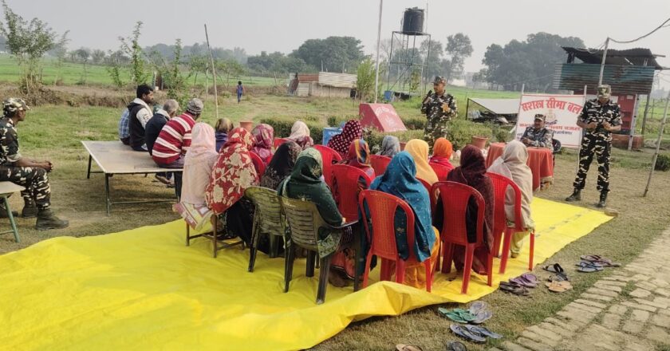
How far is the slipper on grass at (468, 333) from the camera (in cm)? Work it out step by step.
Edges: (449, 325), (486, 340)
Physical size ≈ 28.3 cm
Size in the image = sqrt((486 - 449)^2 + (340 - 325)^2) = 40 px
Focal length ≈ 450 px
Depth = focal length * physical size / size in the image = 450 * 28.3 / 40 = 318.4 cm
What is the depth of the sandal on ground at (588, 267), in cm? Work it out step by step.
Edges: (576, 265), (603, 268)
Physical size ≈ 29.1 cm
Size in the image = sqrt((603 - 576)^2 + (268 - 265)^2) = 27 px
Depth = focal length * physical size / size in the image = 450 * 29.1 / 27 = 485.0 cm
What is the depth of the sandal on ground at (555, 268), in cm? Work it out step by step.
Edges: (543, 268), (564, 271)
Physical size ≈ 21.9 cm
Size in the image = sqrt((564 - 543)^2 + (271 - 268)^2) = 21 px
Depth = focal length * physical size / size in the image = 450 * 21.9 / 21 = 469.3 cm
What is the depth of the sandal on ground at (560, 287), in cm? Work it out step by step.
Edges: (545, 286), (572, 286)
Physical size ≈ 24.9 cm
Size in the image = 572 - 545 = 27 px
Depth = focal length * physical size / size in the image = 450 * 24.9 / 27 = 415.0 cm
